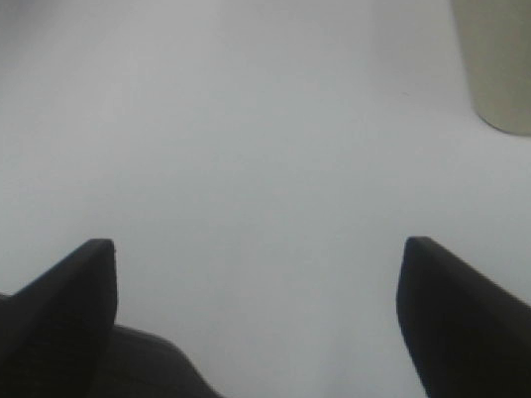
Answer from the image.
[INFO] the beige box seen at (x=509, y=24) up/down offset (gripper frame): up: 0.027m
[INFO] the beige box seen at (x=509, y=24) horizontal offset from tool tip: right: 0.181m
[INFO] fingertip advance needed to reach the beige box seen at (x=509, y=24): 0.249m
